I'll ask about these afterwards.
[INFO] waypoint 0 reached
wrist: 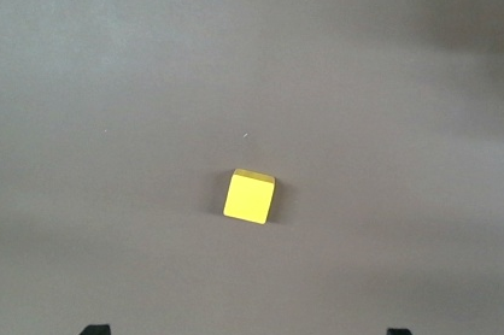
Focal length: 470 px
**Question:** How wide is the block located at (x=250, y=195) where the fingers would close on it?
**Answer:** about 5.4 centimetres

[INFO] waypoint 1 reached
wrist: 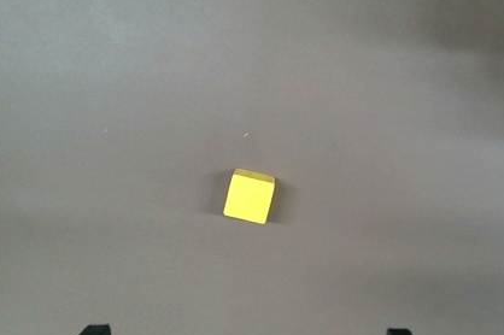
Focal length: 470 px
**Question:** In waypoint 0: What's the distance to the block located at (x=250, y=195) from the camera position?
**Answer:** about 53.5 centimetres

